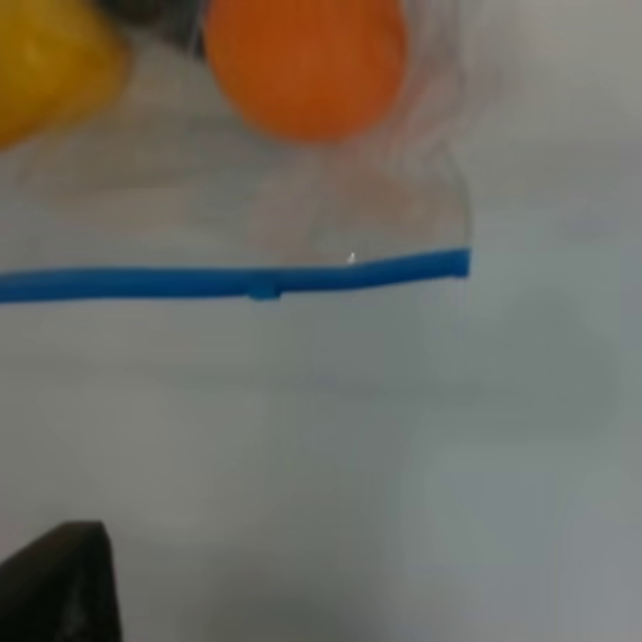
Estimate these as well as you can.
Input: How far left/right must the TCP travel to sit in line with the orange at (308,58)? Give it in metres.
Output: left 0.042 metres
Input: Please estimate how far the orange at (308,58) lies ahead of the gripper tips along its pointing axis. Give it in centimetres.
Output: 25.6 centimetres
